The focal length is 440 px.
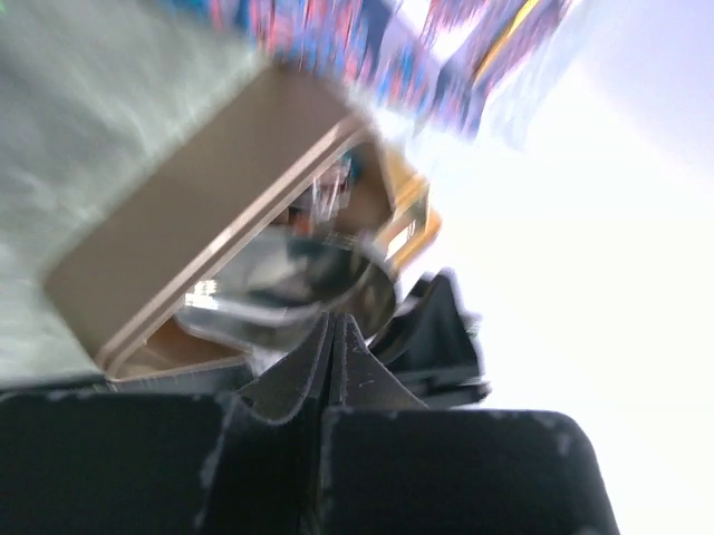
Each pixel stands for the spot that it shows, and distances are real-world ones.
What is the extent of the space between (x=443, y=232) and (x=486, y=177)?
16.1cm

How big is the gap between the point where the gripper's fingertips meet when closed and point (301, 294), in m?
0.158

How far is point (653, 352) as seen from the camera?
961 mm

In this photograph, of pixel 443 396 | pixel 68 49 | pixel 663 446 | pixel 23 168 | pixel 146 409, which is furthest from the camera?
pixel 663 446

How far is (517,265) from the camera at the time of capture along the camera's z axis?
3.348 ft

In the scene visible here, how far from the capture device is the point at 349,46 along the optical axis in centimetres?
22.8

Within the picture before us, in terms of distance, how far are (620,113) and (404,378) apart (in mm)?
713

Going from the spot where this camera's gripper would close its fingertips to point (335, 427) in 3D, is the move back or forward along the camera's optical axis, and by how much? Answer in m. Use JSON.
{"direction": "back", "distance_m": 0.117}

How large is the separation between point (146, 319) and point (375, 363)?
0.469ft

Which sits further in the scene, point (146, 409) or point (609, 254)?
point (609, 254)

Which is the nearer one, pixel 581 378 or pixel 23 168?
pixel 23 168

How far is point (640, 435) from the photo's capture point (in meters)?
0.939

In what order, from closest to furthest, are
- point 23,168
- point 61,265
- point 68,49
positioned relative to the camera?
point 68,49 < point 23,168 < point 61,265

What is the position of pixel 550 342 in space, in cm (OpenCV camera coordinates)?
(44.4, 16.5, 98.9)

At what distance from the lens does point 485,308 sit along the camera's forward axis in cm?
101.5

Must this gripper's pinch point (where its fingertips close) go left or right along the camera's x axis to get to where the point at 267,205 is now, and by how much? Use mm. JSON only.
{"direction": "left", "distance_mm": 34}

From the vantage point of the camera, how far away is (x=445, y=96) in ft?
1.264

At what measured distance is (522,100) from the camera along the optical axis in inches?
26.22

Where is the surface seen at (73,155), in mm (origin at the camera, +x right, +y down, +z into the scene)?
(-112, -46, 172)

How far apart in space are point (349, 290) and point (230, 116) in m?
0.141

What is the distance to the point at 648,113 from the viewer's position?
0.701 meters

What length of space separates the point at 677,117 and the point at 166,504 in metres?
0.856

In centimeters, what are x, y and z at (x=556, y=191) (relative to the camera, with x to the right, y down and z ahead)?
(47.9, -18.9, 103.6)

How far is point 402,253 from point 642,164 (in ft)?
1.638

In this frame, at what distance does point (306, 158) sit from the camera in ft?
0.643

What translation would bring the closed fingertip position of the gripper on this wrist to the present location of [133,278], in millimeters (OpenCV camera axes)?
(-97, -14, 51)

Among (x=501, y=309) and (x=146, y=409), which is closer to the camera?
(x=146, y=409)
